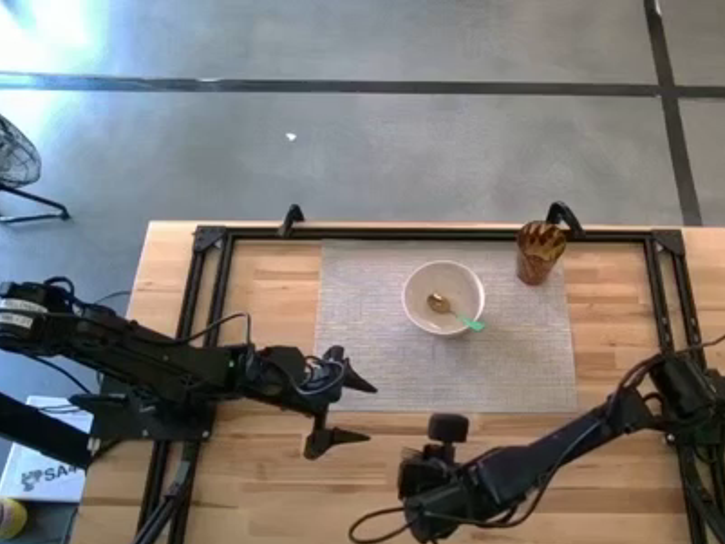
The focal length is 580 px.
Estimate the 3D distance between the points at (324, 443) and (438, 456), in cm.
17.3
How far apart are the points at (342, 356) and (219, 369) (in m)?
0.195
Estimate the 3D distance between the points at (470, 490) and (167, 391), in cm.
49.5
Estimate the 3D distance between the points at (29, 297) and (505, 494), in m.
0.628
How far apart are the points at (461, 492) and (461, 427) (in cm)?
14.6
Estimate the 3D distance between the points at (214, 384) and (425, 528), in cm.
35.8
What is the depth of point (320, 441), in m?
0.858
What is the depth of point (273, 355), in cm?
80.6
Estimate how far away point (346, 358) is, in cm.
94.0
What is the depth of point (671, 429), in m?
0.689
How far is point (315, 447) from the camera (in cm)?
85.4
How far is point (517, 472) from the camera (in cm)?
71.8
